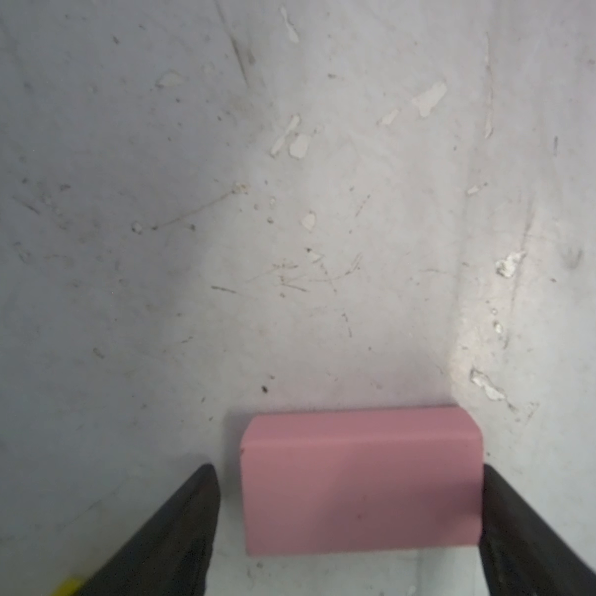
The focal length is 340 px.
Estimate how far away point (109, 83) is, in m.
0.086
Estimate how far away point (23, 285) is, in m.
0.091
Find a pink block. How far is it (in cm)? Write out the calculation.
Pixel: (371, 479)
Edges: (242, 486), (482, 475)
Size in pixels = sqrt((482 - 242)^2 + (486 - 475)^2) = 240 px
True size ≈ 6.0 cm
Depth = focal length * true size / size in pixels = 340 * 6.0 / 240 = 8.5 cm
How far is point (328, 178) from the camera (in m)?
0.090
